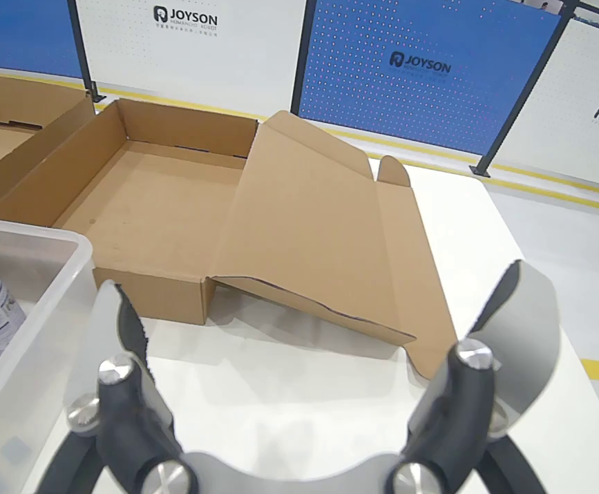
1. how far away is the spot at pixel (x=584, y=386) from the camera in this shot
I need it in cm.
approximately 33.4 cm
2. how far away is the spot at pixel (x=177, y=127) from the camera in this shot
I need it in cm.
approximately 50.8 cm
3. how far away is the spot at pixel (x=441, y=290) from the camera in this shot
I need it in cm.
approximately 39.6 cm
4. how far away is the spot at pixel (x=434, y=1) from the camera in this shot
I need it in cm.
approximately 190.2 cm
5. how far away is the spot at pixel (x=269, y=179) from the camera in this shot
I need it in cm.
approximately 40.3 cm
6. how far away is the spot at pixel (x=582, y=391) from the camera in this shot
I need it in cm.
approximately 32.8 cm
